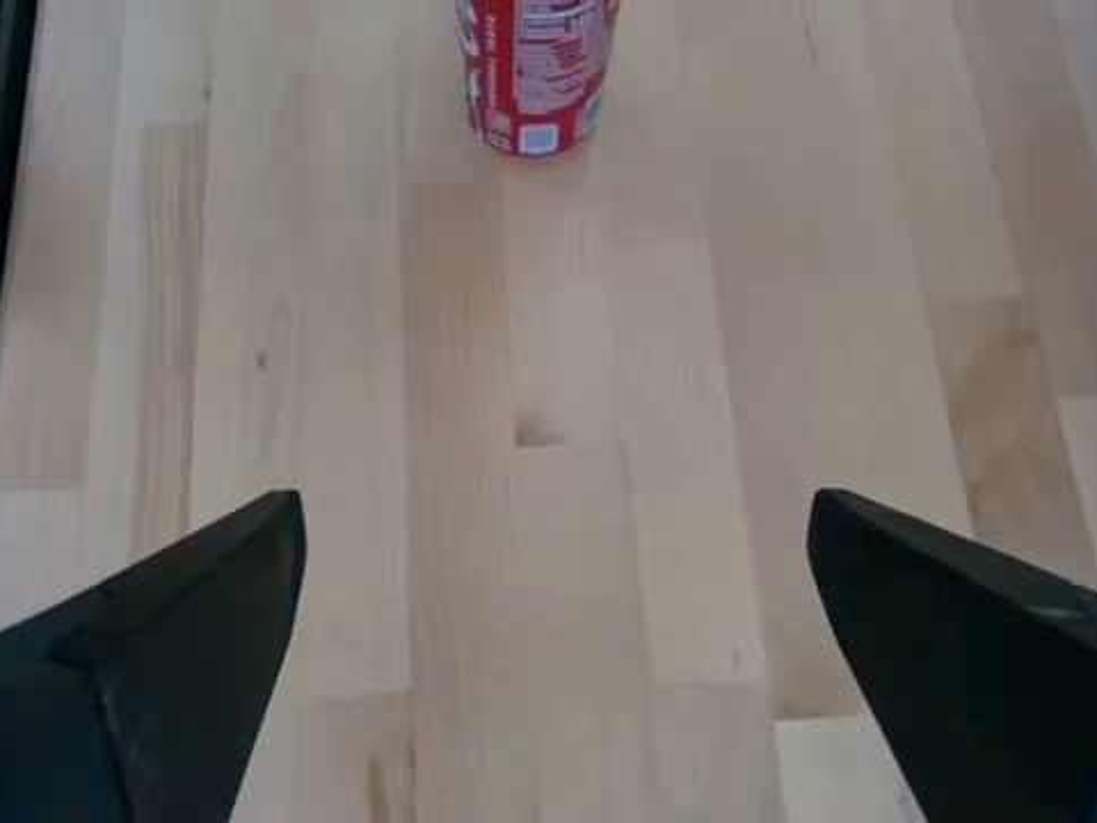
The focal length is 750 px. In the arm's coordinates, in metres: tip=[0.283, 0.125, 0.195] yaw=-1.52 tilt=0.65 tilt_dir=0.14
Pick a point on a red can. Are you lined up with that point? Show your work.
Red can: pixel (533, 42)
Going straight down, the gripper lands at: (551, 603)
Offset right in the image ≈ -0.004 m
Offset up in the image ≈ 0.200 m
Image right, in the arm's axes = (cos(yaw), sin(yaw)) = (cos(-1.52), sin(-1.52)) = (0.051, -0.999)
Image up, in the arm's axes = (-sin(yaw), cos(yaw)) = (0.999, 0.051)
Move = offset right × image right + offset up × image up = -0.004 × (0.051, -0.999) + 0.200 × (0.999, 0.051) = (0.200, 0.014) m
Goal = tip + move = (0.283, 0.125) + (0.200, 0.014) = (0.483, 0.139) m
Distance to move = √(0.200² + 0.014²) = 0.200 m
Lined up (within 0.02 m)? 0.200 ≥ 0.02, so no
